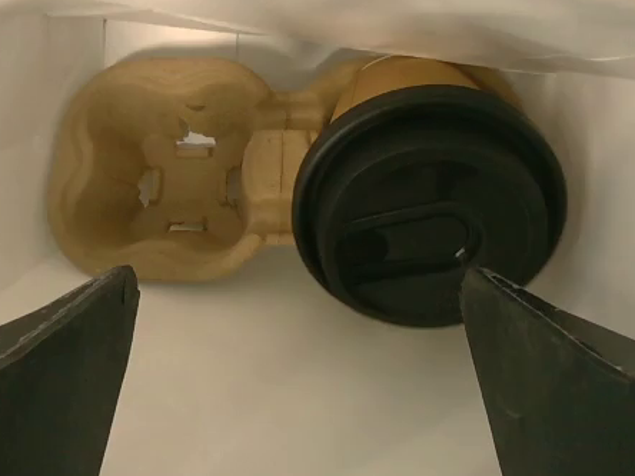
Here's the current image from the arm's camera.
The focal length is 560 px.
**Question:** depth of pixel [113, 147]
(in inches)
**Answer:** 10.6

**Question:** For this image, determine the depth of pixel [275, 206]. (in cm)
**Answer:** 24.4

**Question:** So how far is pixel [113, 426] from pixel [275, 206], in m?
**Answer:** 0.109

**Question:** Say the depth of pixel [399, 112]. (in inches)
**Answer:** 6.5

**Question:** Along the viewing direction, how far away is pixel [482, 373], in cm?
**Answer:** 13.7

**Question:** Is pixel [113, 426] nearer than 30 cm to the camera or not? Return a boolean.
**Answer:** True

